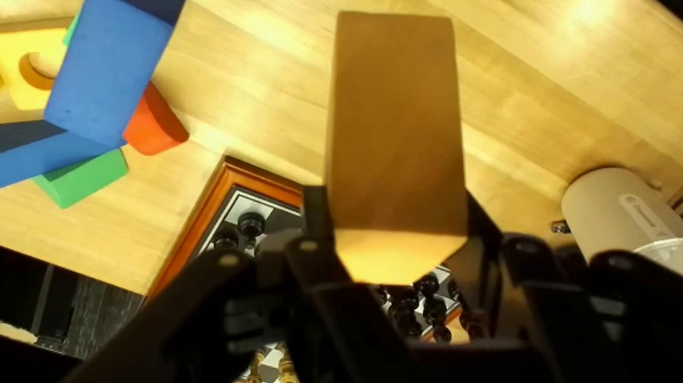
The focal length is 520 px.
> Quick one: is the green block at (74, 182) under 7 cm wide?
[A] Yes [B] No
A
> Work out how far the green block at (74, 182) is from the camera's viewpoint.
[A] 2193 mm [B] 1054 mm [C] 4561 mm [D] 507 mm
D
